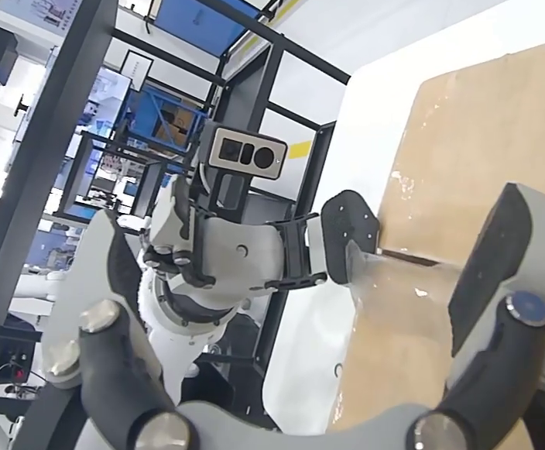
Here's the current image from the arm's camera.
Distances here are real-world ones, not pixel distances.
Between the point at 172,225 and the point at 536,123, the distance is 18.3 centimetres.
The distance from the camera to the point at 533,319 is 6.8 centimetres.
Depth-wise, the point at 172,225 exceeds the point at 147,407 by 13.0 centimetres.
